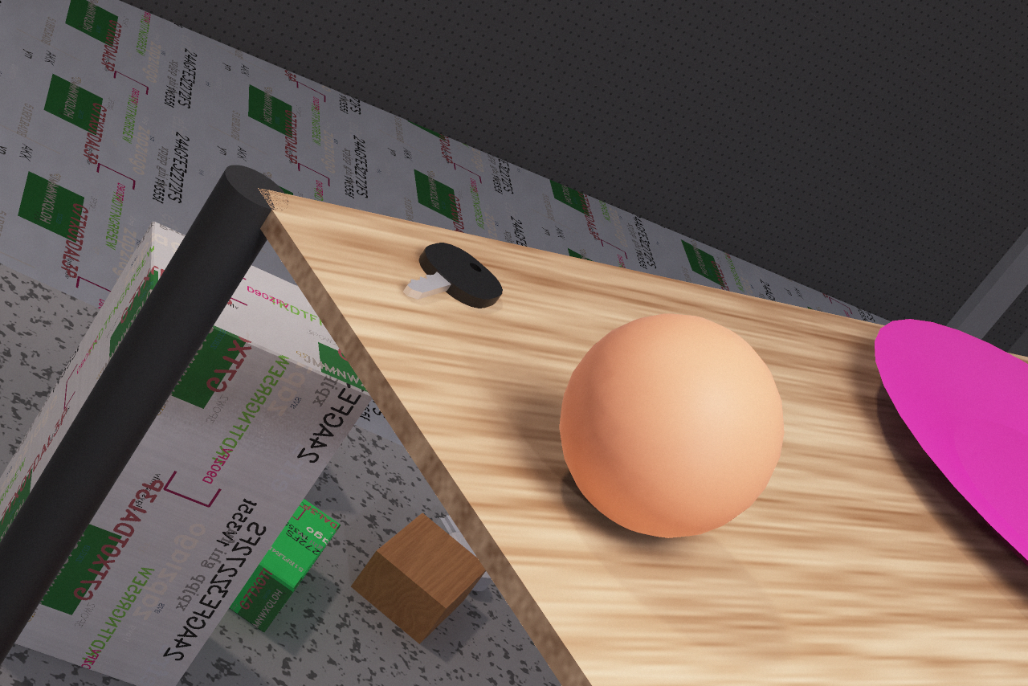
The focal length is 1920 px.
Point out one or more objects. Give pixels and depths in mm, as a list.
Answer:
- block (419, 577): 958 mm

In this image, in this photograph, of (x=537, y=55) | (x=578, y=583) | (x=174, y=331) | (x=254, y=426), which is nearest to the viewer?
(x=578, y=583)

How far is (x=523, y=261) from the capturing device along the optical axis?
1.960ft

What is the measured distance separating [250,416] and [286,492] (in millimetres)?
40

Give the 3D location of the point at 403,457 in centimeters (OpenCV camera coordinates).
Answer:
(-6.3, 6.5, 109.9)

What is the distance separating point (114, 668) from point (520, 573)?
409 mm

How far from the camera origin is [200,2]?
12.309 ft

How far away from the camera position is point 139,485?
29.91 inches

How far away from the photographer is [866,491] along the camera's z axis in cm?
60.8

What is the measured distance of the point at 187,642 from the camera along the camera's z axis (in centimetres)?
80.7

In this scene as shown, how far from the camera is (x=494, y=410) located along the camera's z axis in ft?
1.659

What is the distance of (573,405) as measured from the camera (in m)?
0.477

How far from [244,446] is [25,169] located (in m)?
2.327

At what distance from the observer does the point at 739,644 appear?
0.480 metres

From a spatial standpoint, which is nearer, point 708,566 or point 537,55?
point 708,566

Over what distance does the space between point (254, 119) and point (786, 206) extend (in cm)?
145.1

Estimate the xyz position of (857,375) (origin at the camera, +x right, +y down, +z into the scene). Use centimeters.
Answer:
(12.3, 1.2, 68.9)
